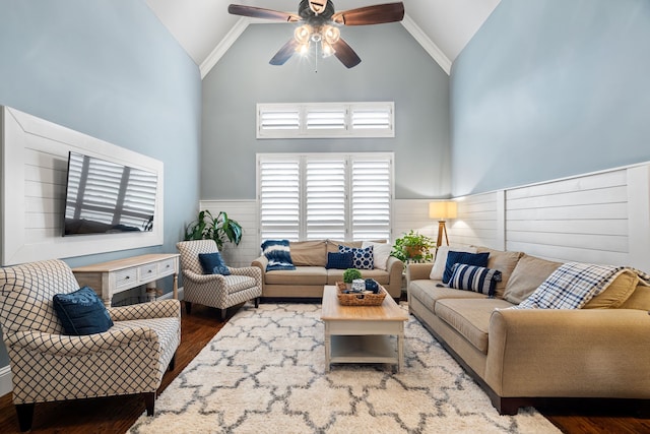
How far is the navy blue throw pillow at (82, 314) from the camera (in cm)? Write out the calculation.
Edges: (57, 319), (105, 306)
Physical size: about 29.4 cm
Size in the image = sqrt((105 - 57)^2 + (319 - 306)^2) = 50 px
Focal length: about 320 px
Depth = focal length * physical size / size in the image = 320 * 29.4 / 50 = 188.2 cm
